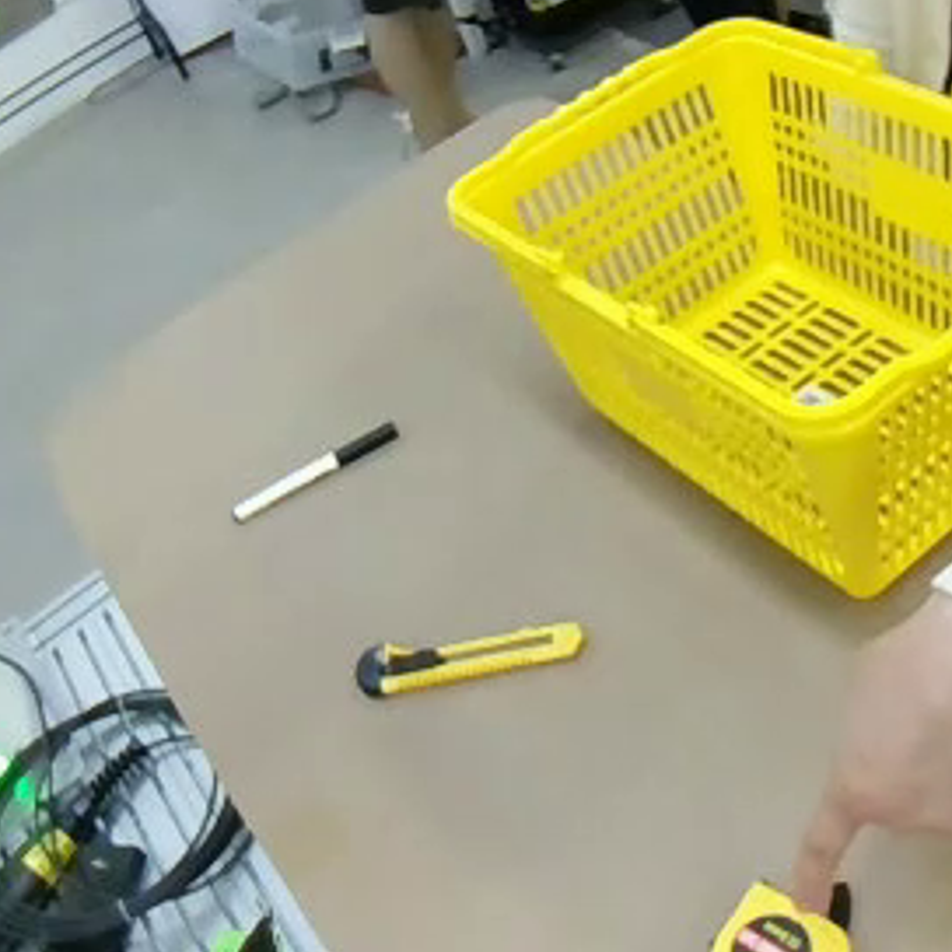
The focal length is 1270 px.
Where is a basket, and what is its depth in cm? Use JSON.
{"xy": [813, 271], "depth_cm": 89.9}
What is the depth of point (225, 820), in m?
0.895
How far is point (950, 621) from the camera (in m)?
0.478
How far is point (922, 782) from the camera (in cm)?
48.1
